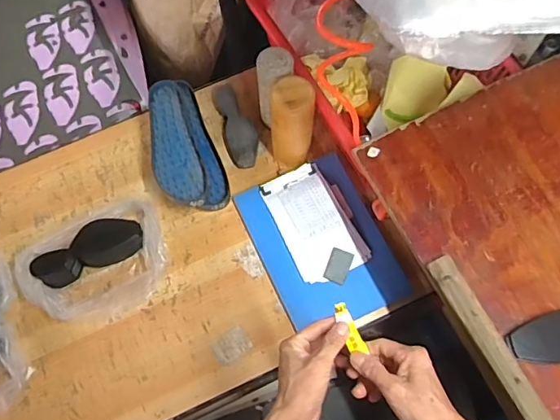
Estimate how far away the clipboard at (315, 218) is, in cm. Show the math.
Endpoints: (286, 172), (358, 319)
Real size ≈ 31.1 cm
Apparent size = √((358 − 286)² + (319 − 172)²) = 164 px
Focal length ≈ 490 px
Distance = focal length × real size / apparent size = 490 × 31.1 / 164 = 92.9 cm
